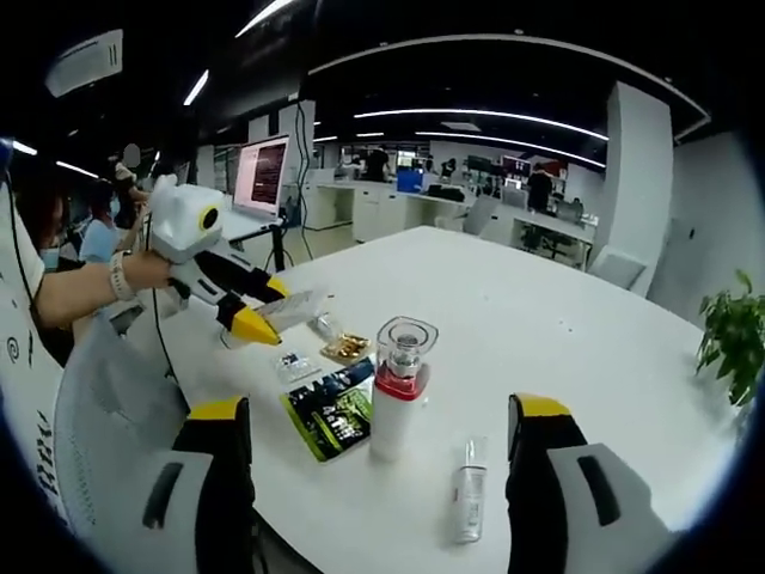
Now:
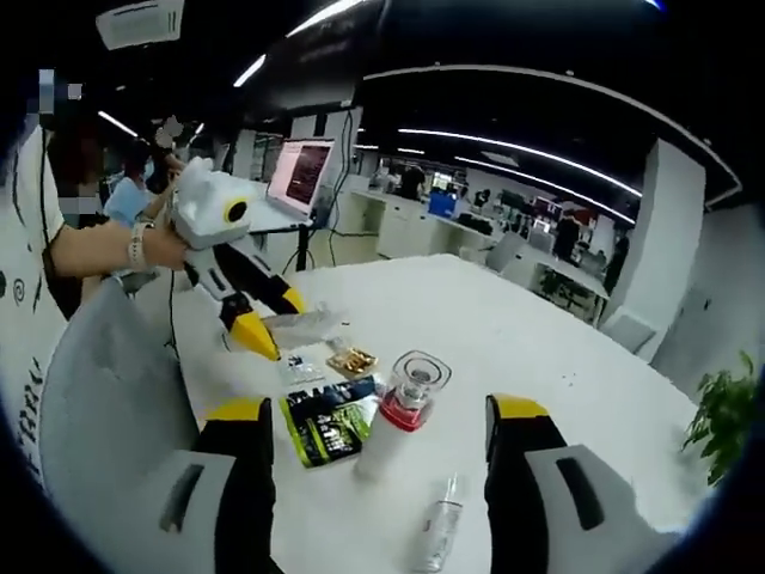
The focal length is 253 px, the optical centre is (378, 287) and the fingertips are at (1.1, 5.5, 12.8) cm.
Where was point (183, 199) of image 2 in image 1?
[156, 219]
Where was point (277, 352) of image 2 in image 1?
[276, 337]
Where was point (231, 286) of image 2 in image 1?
[221, 289]
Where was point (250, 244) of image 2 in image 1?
[226, 245]
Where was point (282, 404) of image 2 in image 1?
[285, 403]
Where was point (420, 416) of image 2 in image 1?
[417, 382]
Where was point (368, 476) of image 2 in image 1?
[384, 457]
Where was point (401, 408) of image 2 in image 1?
[396, 378]
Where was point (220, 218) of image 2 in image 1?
[196, 228]
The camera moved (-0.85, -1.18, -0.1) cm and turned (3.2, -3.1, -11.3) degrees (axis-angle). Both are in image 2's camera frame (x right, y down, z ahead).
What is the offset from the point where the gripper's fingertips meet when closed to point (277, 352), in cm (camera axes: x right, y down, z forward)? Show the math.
Match in image 1: (276, 337)
Lens distortion: too large to triangulate
Depth ≈ 19.8 cm
Right of the camera ≈ -8.6 cm
Down from the camera ≈ 5.6 cm
Offset = (right, down, depth) − fingertips = (-8.6, 5.6, 19.8) − (1.1, 5.5, 12.8) = (-9.7, 0.1, 7.0) cm
Between the fingers? no
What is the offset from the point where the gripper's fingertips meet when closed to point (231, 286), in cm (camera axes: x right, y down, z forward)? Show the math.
Match in image 1: (221, 289)
Lens distortion: too large to triangulate
Depth ≈ 20.2 cm
Right of the camera ≈ -13.3 cm
Down from the camera ≈ -0.1 cm
Offset = (right, down, depth) − fingertips = (-13.3, -0.1, 20.2) − (1.1, 5.5, 12.8) = (-14.4, -5.6, 7.4) cm
Between the fingers? no
